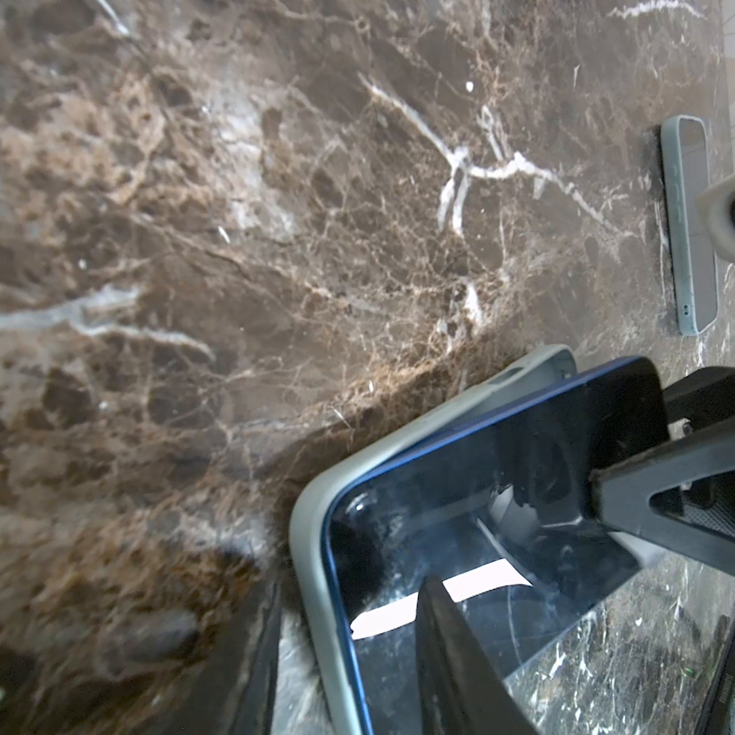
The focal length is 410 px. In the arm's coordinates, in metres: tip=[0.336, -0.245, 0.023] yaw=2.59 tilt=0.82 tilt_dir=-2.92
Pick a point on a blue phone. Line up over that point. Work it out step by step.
Blue phone: at (471, 511)
Where the gripper would land: (333, 599)
Gap right in the picture ≈ 0.046 m
Gap up in the picture ≈ 0.013 m
Picture right, in the arm's axes = (cos(yaw), sin(yaw)) = (cos(2.59), sin(2.59)) = (-0.852, 0.524)
Picture up, in the arm's axes = (-sin(yaw), cos(yaw)) = (-0.524, -0.852)
Move = gap right × picture right + gap up × picture up = 0.046 × (-0.852, 0.524) + 0.013 × (-0.524, -0.852) = (-0.046, 0.013) m
Target = tip + move = (0.336, -0.245) + (-0.046, 0.013) = (0.290, -0.232) m
Distance to move = √((-0.046)² + 0.013²) = 0.048 m
Lined up before the move (within 0.02 m)? 0.048 ≥ 0.02, so no
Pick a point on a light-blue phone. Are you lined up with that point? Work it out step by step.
Light-blue phone: at (684, 131)
Where the gripper would land: (333, 599)
Gap right in the picture ≈ 0.306 m
Gap up in the picture ≈ 0.222 m
Picture right, in the arm's axes = (cos(yaw), sin(yaw)) = (cos(2.59), sin(2.59)) = (-0.852, 0.524)
Picture up, in the arm's axes = (-sin(yaw), cos(yaw)) = (-0.524, -0.852)
Move = gap right × picture right + gap up × picture up = 0.306 × (-0.852, 0.524) + 0.222 × (-0.524, -0.852) = (-0.377, -0.029) m
Target = tip + move = (0.336, -0.245) + (-0.377, -0.029) = (-0.041, -0.274) m
Distance to move = √((-0.377)² + (-0.029)²) = 0.378 m
Lined up (within 0.02 m)? 0.378 ≥ 0.02, so no
